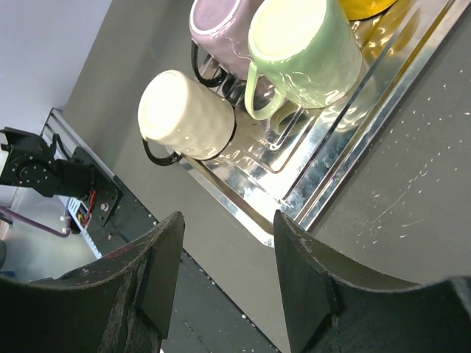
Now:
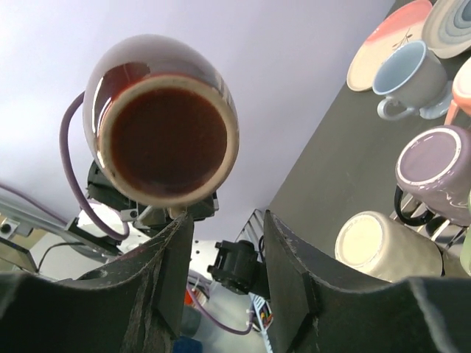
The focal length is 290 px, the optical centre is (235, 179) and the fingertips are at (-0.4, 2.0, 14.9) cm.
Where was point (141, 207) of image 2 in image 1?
out of view
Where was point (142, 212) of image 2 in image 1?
out of view
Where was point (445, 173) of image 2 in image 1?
[230, 17]
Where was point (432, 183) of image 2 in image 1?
[220, 30]
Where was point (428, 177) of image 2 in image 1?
[217, 23]
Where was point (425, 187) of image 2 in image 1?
[215, 35]
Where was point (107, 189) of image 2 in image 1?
out of view
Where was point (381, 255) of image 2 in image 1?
[181, 110]
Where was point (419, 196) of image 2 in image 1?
[211, 47]
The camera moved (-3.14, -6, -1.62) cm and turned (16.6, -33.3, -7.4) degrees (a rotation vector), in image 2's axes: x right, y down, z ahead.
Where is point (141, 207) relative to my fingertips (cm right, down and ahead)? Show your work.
In image 1: out of view, so can't triangulate
Depth by eye ≈ 21.8 cm
Right of the camera = (x - centre x) × depth / focal length = (141 - 235) × 21.8 / 290 = -7.1 cm
Down from the camera = (y - centre y) × depth / focal length = (207 - 179) × 21.8 / 290 = 2.1 cm
From the fingertips = (right, down, depth) - fingertips = (-7.1, 2.1, 21.8) - (-0.4, 2.0, 14.9) = (-6.7, 0.1, 6.9) cm
Would the fingertips close on that exact spot? no
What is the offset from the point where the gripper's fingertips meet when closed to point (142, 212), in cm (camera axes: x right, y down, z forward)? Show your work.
In image 1: out of view, so can't triangulate
Depth by eye ≈ 21.2 cm
Right of the camera = (x - centre x) × depth / focal length = (142 - 235) × 21.2 / 290 = -6.8 cm
Down from the camera = (y - centre y) × depth / focal length = (212 - 179) × 21.2 / 290 = 2.4 cm
From the fingertips = (right, down, depth) - fingertips = (-6.8, 2.4, 21.2) - (-0.4, 2.0, 14.9) = (-6.4, 0.4, 6.3) cm
Would the fingertips close on that exact spot? no
